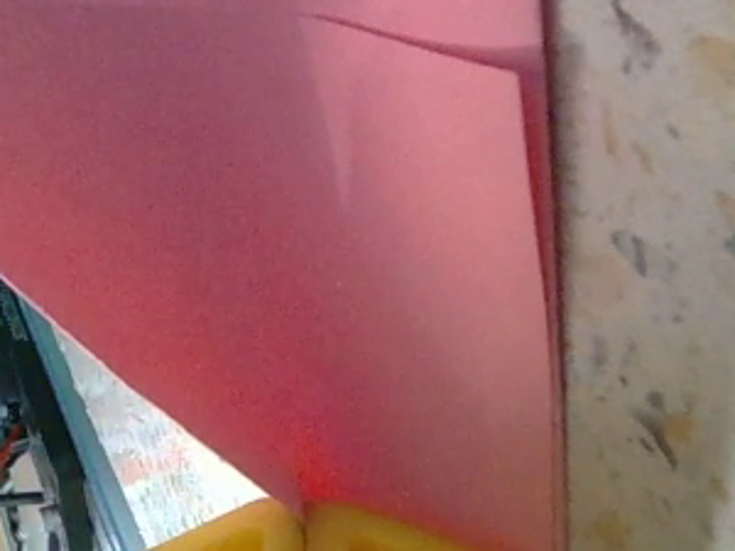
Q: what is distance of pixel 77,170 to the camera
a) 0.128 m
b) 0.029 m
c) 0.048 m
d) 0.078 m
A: d
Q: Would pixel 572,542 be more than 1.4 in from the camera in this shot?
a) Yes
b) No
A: a
